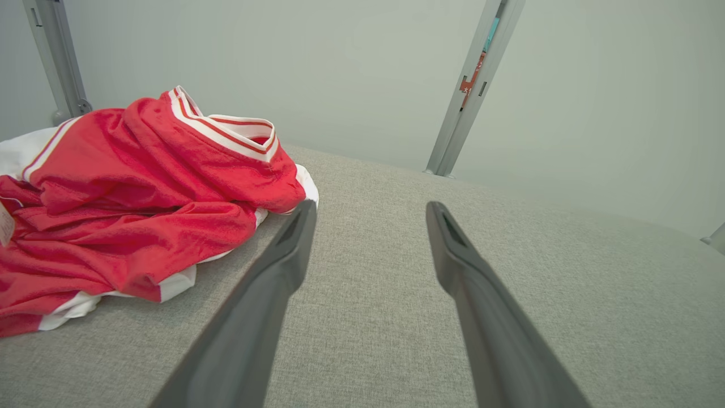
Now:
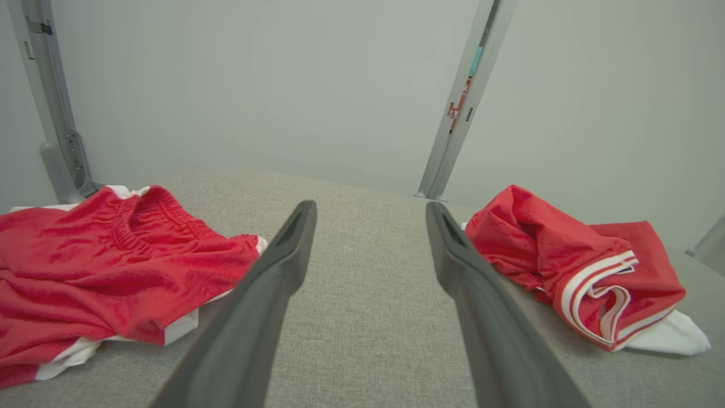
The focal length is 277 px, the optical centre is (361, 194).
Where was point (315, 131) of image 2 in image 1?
[322, 104]
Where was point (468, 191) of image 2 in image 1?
[477, 169]
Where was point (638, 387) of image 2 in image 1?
[637, 367]
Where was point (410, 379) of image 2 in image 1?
[403, 345]
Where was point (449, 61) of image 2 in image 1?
[464, 31]
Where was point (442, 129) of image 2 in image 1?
[453, 104]
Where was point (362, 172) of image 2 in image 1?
[370, 147]
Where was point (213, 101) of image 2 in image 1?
[219, 71]
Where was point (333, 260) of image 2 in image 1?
[332, 230]
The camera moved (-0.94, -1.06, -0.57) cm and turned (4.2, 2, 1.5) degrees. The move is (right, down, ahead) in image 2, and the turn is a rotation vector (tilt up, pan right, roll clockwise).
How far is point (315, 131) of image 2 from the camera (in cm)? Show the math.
In image 1: (322, 104)
Lens distortion: small
With the camera's turn undone = (322, 104) rotated by (-4.2, -2, -1.5) degrees = (311, 127)
Disparity in x = 311 - 315 = -4 px, too small to triangulate
Estimated depth ≈ 73.0 cm
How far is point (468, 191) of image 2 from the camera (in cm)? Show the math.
In image 1: (477, 169)
Lens distortion: small
With the camera's turn undone = (477, 169) rotated by (-4.2, -2, -1.5) degrees = (465, 187)
Disparity in y = 187 - 191 = -4 px, too small to triangulate
Estimated depth ≈ 81.1 cm
